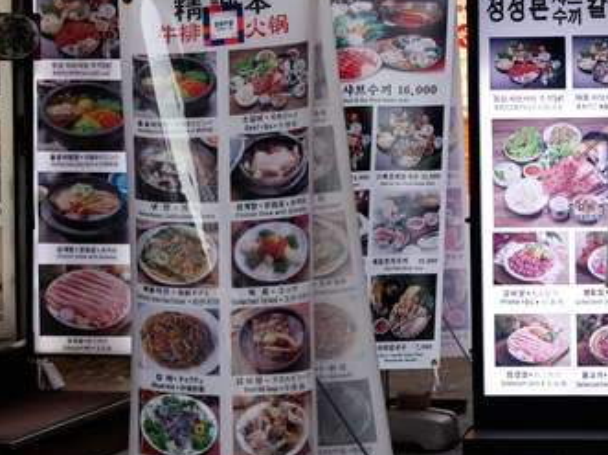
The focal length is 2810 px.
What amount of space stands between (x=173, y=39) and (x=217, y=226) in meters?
0.54

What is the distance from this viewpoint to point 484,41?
1071cm

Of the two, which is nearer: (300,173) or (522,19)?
(300,173)

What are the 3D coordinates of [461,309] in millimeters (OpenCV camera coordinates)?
(655, 339, 11644)

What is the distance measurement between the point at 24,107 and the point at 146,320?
11.4ft

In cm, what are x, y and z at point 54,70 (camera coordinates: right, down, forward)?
(-100, -63, 1127)

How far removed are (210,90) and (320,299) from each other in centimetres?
74

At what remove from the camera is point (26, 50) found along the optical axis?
11.1 meters

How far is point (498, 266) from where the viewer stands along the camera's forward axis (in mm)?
10839

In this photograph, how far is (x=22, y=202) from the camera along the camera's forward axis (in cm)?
1143

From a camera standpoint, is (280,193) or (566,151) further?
(566,151)

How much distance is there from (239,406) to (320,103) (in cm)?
89

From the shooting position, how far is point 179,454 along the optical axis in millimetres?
8036

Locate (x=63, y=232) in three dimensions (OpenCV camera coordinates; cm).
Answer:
(-96, 2, 1130)

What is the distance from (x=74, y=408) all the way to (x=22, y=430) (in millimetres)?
554

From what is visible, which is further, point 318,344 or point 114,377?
point 114,377

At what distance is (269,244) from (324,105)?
445mm

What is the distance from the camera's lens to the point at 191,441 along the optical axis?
8.00 meters

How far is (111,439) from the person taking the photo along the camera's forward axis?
1124cm

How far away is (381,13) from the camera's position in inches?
428

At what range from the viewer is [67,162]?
37.0ft
